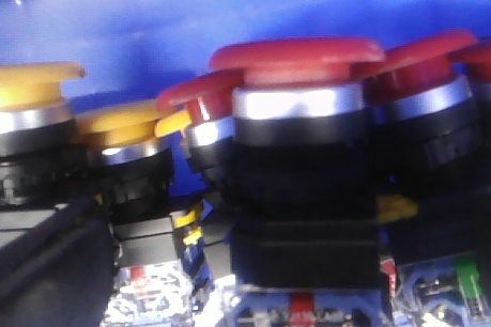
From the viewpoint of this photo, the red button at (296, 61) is 4 in away.
